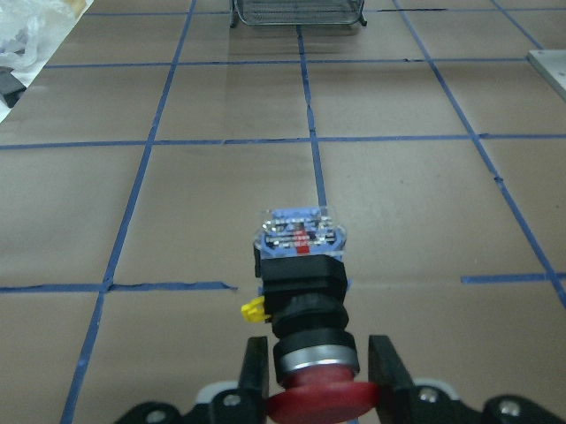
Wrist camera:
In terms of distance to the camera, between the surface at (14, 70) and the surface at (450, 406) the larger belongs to the surface at (14, 70).
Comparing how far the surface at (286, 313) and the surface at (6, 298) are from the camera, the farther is the surface at (6, 298).
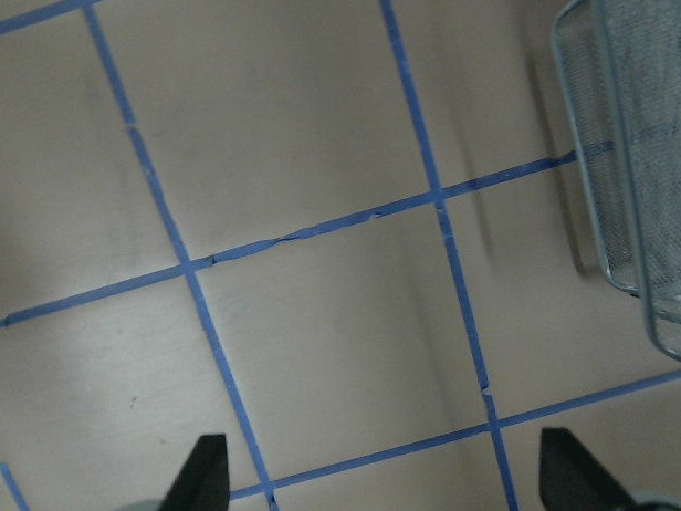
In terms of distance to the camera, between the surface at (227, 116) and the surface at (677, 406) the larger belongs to the surface at (677, 406).
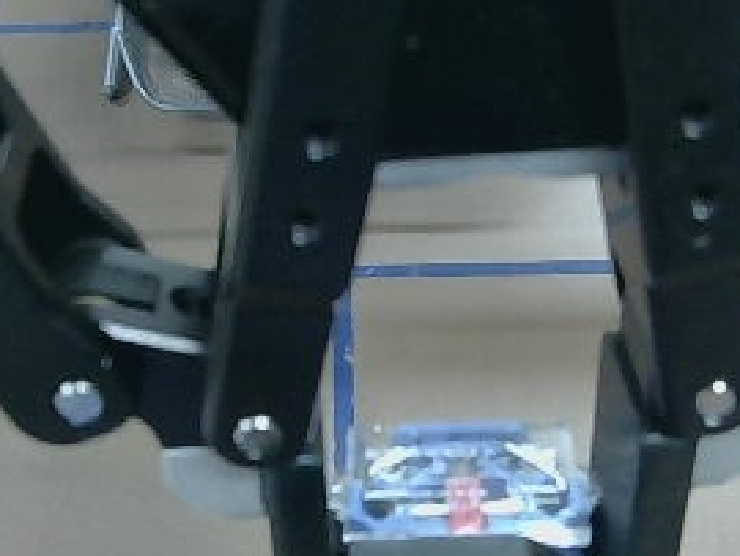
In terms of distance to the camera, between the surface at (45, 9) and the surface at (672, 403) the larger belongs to the surface at (45, 9).
